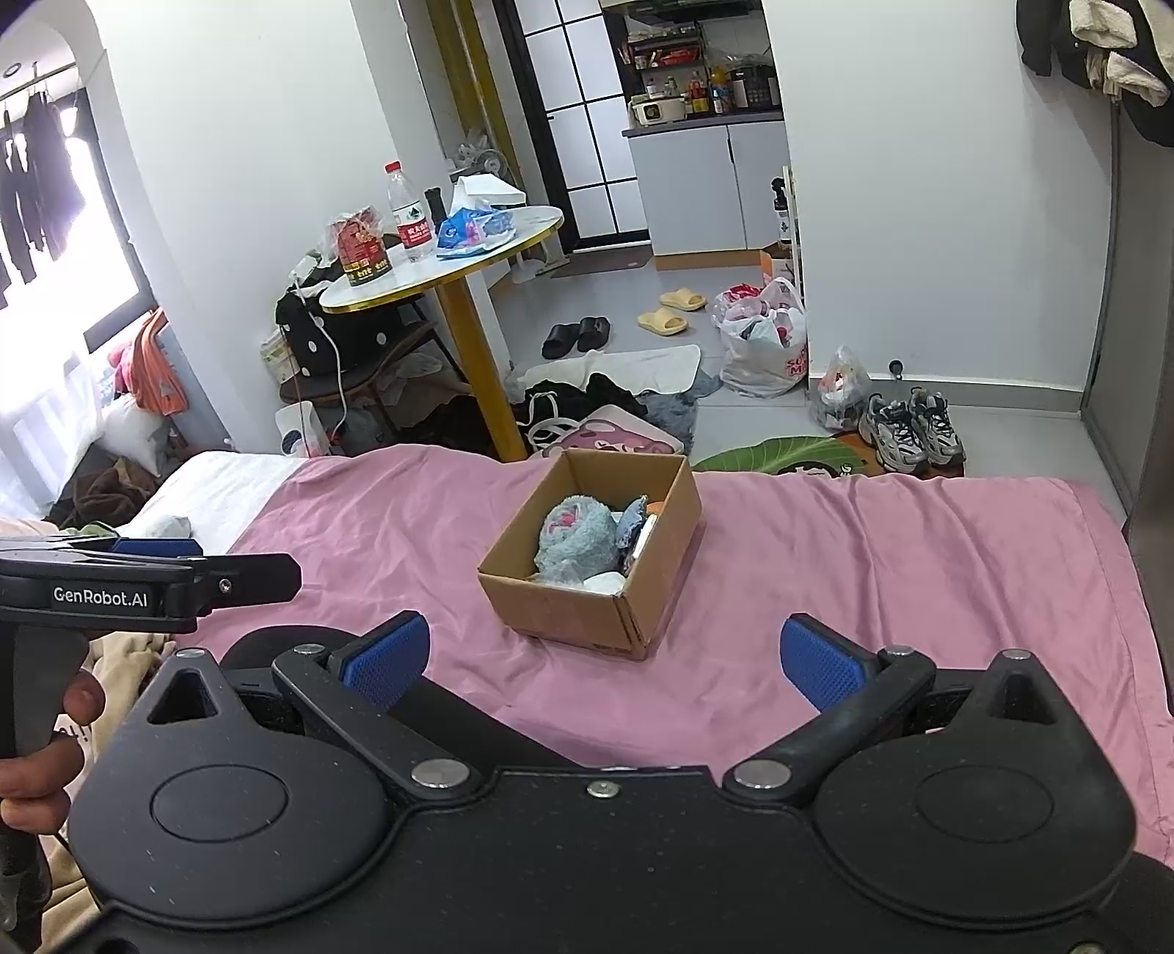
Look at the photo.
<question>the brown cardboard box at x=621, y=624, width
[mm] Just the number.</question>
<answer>186</answer>
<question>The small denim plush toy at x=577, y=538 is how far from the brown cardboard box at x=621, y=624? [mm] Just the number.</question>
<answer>126</answer>
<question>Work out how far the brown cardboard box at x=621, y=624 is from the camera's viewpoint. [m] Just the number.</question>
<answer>0.462</answer>
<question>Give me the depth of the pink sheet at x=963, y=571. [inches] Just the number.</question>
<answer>18.2</answer>
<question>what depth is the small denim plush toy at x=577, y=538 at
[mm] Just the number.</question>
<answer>561</answer>
